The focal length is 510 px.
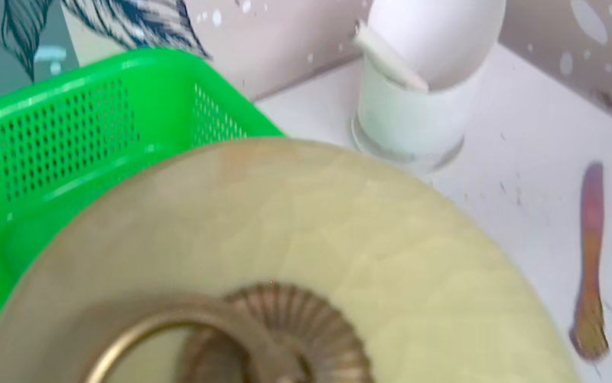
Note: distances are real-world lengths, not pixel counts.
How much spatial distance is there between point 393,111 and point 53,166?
320mm

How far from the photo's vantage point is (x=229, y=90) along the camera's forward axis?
0.452 m

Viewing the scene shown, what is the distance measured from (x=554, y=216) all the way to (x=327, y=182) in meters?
0.499

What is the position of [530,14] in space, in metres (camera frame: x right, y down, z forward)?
(0.316, -0.237, 0.744)

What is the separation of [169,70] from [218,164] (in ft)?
1.418

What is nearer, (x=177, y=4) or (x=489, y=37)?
(x=489, y=37)

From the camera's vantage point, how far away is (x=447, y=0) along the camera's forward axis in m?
0.487

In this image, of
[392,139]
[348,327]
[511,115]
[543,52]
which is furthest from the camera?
[543,52]

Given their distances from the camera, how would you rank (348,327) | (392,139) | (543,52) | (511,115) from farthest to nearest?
(543,52)
(511,115)
(392,139)
(348,327)

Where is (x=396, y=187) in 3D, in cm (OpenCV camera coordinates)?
(1.3, -0.1, 7.9)

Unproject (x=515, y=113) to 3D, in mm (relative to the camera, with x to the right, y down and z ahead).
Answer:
(242, -87, 614)

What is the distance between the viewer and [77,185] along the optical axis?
19.10 inches

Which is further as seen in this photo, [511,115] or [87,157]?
[511,115]

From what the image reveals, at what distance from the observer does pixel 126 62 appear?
470 millimetres

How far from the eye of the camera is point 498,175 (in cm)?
54.6

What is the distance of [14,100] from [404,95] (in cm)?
33.8

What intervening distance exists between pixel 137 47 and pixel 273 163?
49.5cm

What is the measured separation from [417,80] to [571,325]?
229mm

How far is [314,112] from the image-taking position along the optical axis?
0.591 meters

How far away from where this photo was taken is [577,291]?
0.464 meters

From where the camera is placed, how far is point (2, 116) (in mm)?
417

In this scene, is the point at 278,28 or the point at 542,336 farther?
the point at 278,28

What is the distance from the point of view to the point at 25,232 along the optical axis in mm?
448
